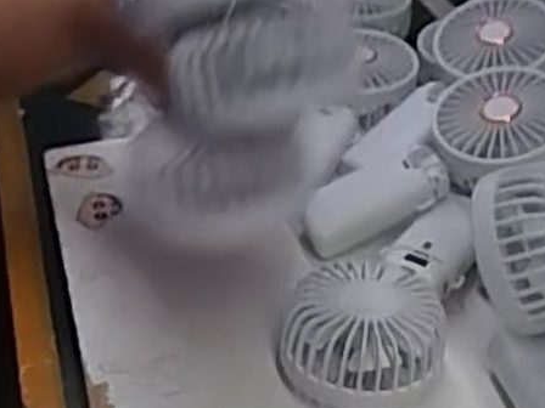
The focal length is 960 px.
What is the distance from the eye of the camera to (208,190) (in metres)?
0.464

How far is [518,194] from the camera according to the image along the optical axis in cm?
48.1

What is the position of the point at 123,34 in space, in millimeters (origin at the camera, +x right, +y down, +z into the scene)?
(-77, -89, 526)

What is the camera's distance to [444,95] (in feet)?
2.103

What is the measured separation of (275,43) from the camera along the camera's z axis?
1.339 feet

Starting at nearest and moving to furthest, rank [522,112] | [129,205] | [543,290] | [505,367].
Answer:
[543,290]
[505,367]
[522,112]
[129,205]

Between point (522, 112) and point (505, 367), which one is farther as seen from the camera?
point (522, 112)

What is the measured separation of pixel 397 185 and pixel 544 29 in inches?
6.81

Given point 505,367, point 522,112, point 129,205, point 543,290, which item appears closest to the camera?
point 543,290

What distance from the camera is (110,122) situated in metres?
0.825

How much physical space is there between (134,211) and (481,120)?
239 mm

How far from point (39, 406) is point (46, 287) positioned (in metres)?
0.088

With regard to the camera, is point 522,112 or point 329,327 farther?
point 522,112

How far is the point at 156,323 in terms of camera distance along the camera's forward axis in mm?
570

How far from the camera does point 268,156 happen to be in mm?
420

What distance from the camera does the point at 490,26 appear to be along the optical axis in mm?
681

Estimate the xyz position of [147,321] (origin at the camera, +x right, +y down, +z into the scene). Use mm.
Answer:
(-72, 69, 572)

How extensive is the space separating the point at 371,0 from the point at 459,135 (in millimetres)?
330

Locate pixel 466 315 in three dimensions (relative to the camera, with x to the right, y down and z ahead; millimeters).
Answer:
(118, 68, 575)

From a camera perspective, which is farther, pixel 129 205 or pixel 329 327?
pixel 129 205

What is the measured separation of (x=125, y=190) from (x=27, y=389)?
6.33 inches

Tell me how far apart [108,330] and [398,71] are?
0.304 meters

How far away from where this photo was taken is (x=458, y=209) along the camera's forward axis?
1.956ft
